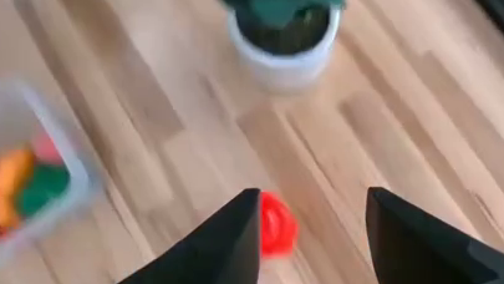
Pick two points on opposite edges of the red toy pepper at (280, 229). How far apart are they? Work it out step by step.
Physical size: about 4.5 cm
Opposite edges: (280, 201), (280, 254)
Size in the image = 254 - 201 = 53 px
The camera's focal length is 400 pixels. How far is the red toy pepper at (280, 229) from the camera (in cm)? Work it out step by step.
Depth = focal length * physical size / size in the image = 400 * 4.5 / 53 = 34.0 cm
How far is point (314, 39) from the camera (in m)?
0.341
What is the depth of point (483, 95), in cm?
40.2
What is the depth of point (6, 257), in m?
0.384
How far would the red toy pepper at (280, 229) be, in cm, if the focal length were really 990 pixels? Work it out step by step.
Depth = focal length * physical size / size in the image = 990 * 4.5 / 53 = 84.1 cm
